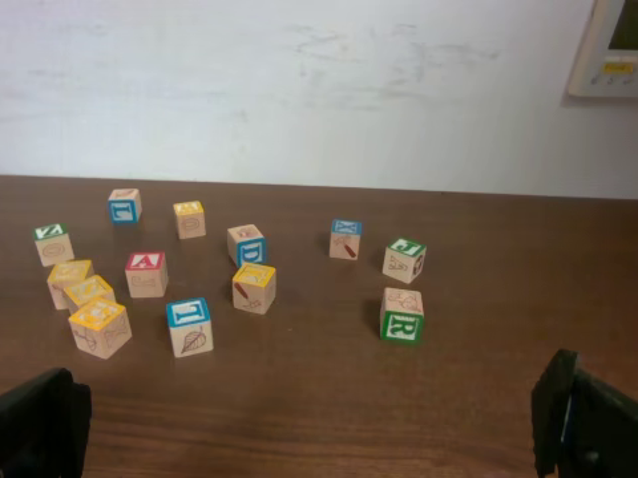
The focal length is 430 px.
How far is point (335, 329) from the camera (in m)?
0.363
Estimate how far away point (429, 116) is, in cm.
56.5
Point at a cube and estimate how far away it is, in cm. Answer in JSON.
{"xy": [99, 323], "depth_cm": 31.9}
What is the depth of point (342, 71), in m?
0.543
